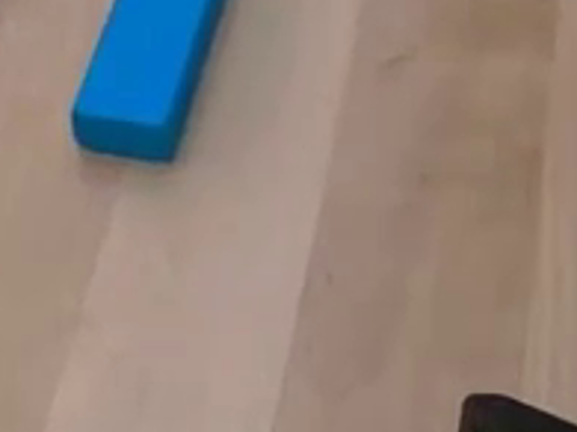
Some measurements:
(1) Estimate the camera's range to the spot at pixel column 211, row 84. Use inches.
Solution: Looks like 9.7 in.
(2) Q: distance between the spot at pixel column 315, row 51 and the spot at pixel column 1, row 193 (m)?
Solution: I get 0.087 m.
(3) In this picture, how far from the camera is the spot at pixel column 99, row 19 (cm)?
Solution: About 25.7 cm.
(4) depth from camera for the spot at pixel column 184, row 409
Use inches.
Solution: 7.9 in or so.
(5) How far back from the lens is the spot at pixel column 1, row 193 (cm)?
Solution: The depth is 22.7 cm.
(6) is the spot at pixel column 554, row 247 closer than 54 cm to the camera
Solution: yes
